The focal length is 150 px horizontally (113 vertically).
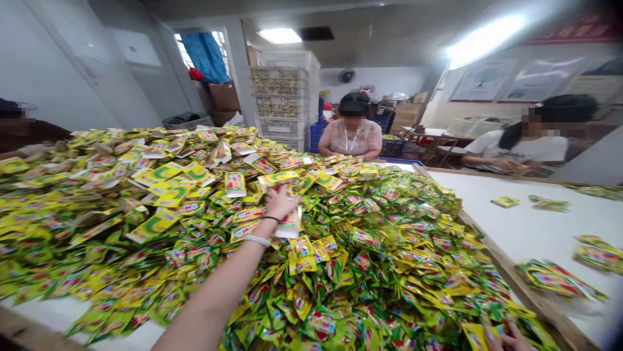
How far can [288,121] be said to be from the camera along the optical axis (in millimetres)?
1876

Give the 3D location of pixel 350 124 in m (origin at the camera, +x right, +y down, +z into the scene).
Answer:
(0.252, -0.476, 1.094)

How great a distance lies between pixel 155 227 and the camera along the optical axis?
1.406 ft

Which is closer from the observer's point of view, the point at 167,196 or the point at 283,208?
the point at 283,208

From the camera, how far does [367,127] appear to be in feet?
3.582

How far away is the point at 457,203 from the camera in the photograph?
0.616m

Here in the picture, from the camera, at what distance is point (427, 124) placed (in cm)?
423.2

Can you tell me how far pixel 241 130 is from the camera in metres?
0.685

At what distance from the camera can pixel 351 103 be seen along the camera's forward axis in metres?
0.885

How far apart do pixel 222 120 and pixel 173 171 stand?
2.669 metres

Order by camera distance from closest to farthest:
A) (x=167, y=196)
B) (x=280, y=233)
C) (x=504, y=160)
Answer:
1. (x=280, y=233)
2. (x=167, y=196)
3. (x=504, y=160)

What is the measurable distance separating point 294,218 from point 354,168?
29.2 cm

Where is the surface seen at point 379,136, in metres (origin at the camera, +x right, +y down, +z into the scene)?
(0.469, -0.365, 1.120)

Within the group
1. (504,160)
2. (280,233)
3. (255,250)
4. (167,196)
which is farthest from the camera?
(504,160)

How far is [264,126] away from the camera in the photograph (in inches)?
76.17

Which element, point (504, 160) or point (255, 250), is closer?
point (255, 250)

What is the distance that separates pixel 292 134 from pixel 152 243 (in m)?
1.831

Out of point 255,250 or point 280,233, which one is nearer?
point 255,250

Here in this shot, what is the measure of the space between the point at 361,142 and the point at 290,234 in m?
0.996

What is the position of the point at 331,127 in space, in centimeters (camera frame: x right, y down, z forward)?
(13.1, -48.4, 118.2)

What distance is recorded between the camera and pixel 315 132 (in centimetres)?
206.3

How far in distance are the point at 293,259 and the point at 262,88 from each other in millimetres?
1990

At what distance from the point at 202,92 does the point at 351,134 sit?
2814 mm
